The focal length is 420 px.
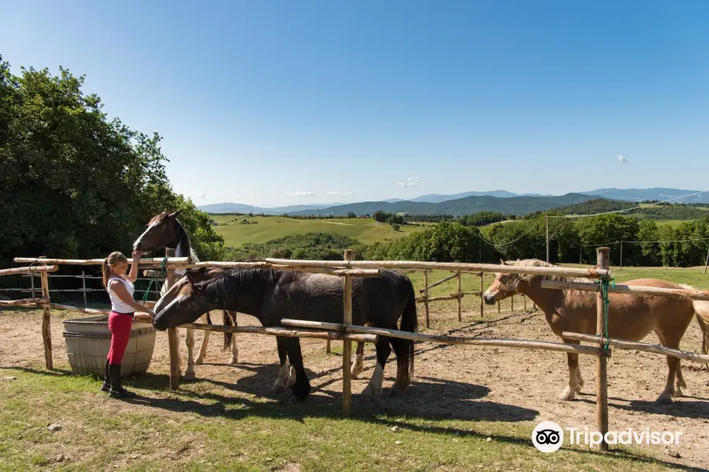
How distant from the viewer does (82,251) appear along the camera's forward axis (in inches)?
723

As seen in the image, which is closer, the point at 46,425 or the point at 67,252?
the point at 46,425

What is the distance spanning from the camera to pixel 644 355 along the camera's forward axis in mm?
7746

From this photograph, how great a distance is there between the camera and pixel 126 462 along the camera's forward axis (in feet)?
12.1

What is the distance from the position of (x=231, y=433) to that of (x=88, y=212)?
16.9 m

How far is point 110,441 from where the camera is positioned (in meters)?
4.08

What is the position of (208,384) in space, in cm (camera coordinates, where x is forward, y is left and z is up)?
(631, 221, -224)

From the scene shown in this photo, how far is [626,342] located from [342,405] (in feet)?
10.8

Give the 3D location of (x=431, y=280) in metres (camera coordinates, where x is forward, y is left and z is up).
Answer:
(28.91, -5.31, -3.08)

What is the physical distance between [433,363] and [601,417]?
3.59 m

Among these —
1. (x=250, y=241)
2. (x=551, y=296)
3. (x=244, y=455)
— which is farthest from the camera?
(x=250, y=241)

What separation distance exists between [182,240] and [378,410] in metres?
4.29

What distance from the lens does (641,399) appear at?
5574 millimetres

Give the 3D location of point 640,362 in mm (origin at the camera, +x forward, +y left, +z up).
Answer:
(7289, -4995, -2206)

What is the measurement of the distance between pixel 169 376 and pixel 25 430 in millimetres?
2103

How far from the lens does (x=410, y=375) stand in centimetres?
597

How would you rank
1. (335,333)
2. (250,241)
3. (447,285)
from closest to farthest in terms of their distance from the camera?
(335,333) < (447,285) < (250,241)

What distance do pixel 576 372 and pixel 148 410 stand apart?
5.45m

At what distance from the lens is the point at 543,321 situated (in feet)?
39.3

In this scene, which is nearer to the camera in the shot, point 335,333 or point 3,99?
point 335,333

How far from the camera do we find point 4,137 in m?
17.1

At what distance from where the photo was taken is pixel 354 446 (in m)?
4.03

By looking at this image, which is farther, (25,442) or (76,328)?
(76,328)
